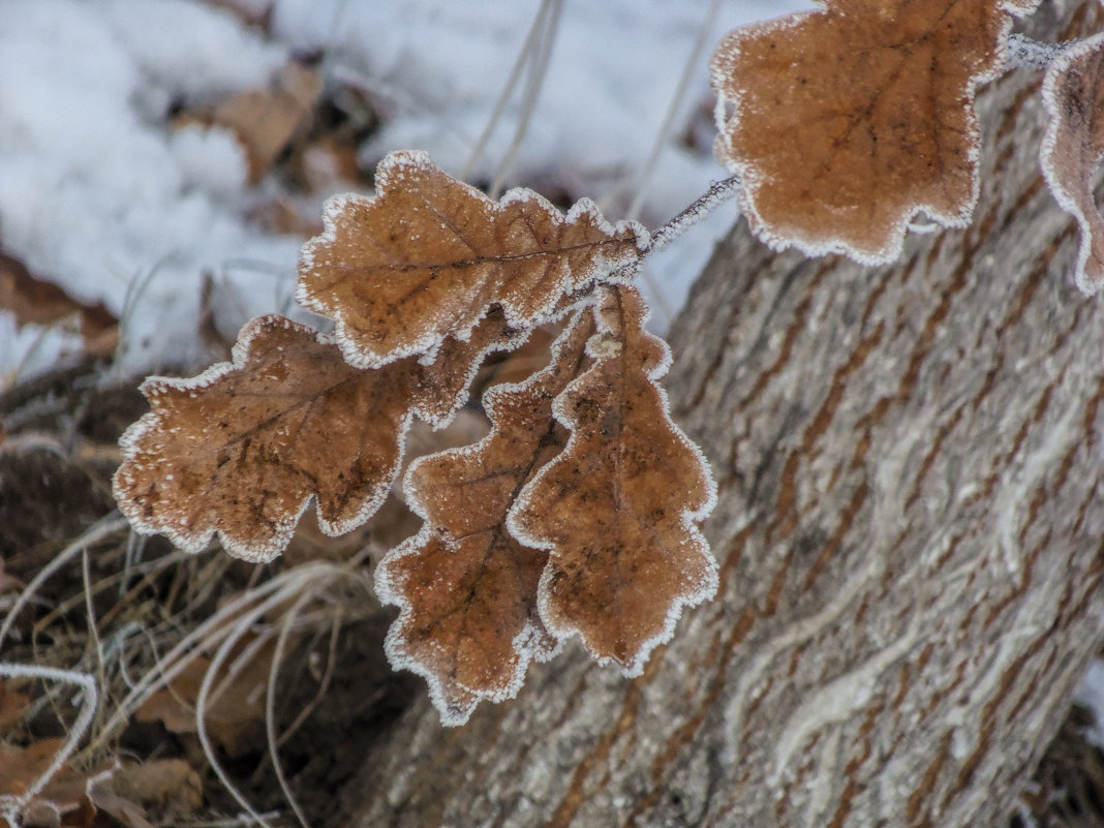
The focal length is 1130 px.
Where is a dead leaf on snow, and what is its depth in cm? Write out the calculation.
Position in the image: (282, 438)
Opposite edges: (117, 498), (515, 339)
Size in the image = sqrt((515 - 117)**2 + (498 - 339)**2) = 429 px
Physical size ~ 9.1 cm
Distance from the camera = focal length * physical size / size in the image = 1130 * 9.1 / 429 = 24.0 cm
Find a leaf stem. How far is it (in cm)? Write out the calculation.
Position in the image: (694, 213)
Opposite edges: (642, 254), (739, 177)
Size in the image = sqrt((739 - 642)**2 + (254 - 177)**2) = 124 px
Physical size ~ 2.5 cm
Distance from the camera = focal length * physical size / size in the image = 1130 * 2.5 / 124 = 22.8 cm
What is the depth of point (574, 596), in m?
0.23
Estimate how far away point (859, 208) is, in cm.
19.7
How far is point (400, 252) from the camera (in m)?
0.22
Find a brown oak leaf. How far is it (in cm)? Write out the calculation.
Position in the image: (478, 549)
Opposite edges: (441, 717), (578, 313)
Size in the image = sqrt((578 - 441)**2 + (717 - 313)**2) = 427 px
Physical size ~ 9.1 cm
Distance from the camera = focal length * physical size / size in the image = 1130 * 9.1 / 427 = 24.1 cm
